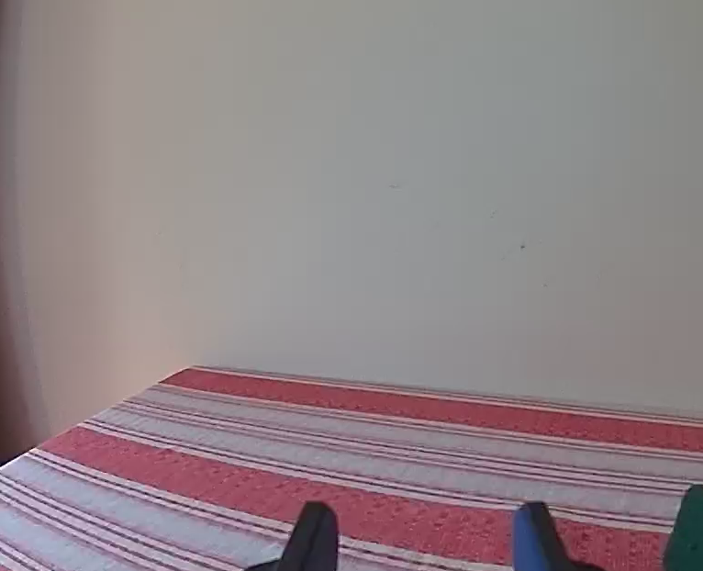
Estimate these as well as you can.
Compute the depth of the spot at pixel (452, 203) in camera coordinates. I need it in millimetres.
501 millimetres, roughly.
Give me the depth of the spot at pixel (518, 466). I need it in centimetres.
Around 36.9 centimetres.
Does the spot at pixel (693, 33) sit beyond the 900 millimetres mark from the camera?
Nope.
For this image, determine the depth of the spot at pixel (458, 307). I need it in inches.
20.3 inches, roughly.
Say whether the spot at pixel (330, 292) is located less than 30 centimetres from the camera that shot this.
Nope.
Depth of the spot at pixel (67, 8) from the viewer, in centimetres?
Depth: 66.7 centimetres.
